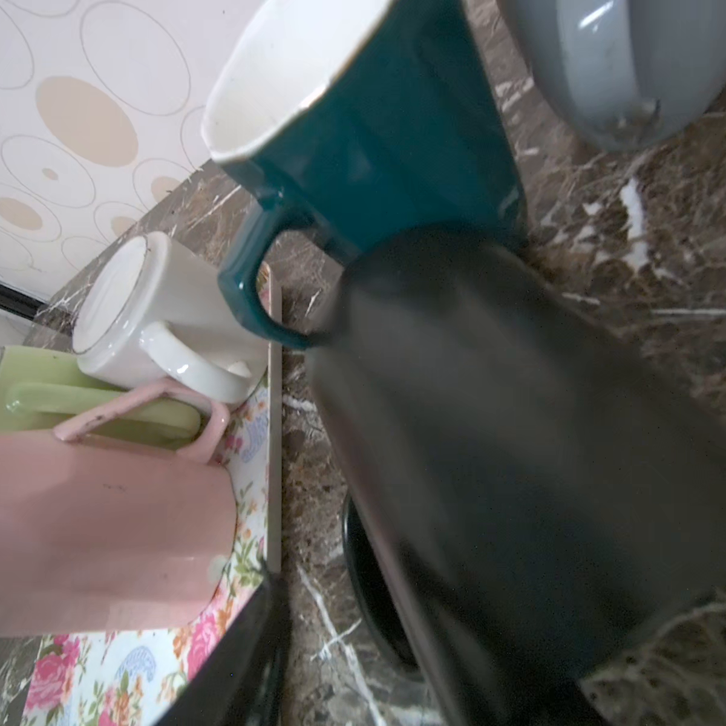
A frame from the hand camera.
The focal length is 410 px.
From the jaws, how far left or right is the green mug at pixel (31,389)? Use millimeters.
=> Best guess: 183 millimeters left.
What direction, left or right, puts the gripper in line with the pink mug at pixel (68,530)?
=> That's left.
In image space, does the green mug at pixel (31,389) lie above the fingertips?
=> Yes.
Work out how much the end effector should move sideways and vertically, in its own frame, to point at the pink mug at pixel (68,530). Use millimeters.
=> Go 124 millimeters left and 40 millimeters down.
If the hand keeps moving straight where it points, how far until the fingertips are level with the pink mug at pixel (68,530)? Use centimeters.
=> Roughly 5.2 centimeters.
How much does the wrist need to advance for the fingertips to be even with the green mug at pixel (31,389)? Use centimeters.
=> 12.0 centimeters from the fingertips.
